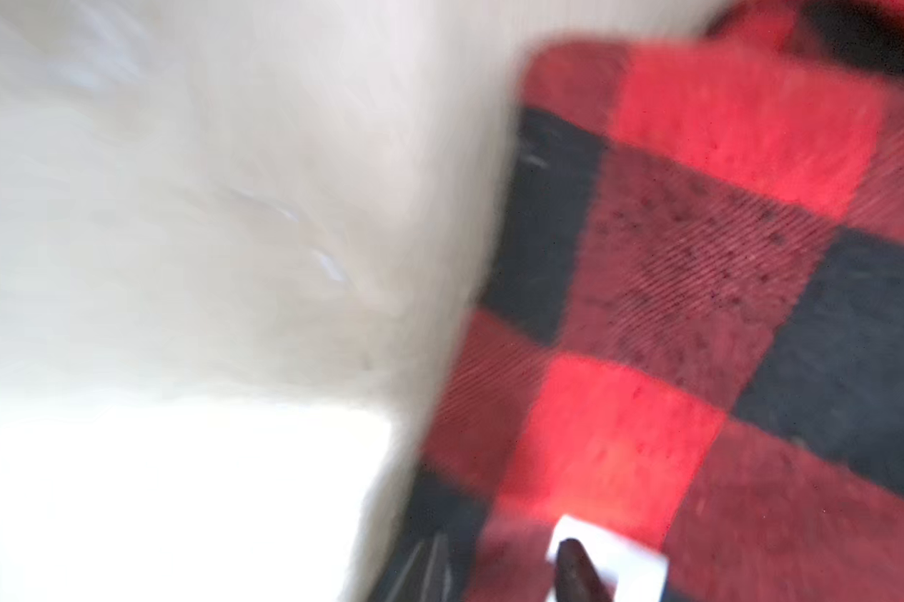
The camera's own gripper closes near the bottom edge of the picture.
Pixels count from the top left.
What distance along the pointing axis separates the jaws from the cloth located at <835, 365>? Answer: 1.4 centimeters
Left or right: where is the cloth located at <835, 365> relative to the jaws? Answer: right
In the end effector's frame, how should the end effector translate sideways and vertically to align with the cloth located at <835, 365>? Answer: right: 6.5 centimeters; up: 3.5 centimeters
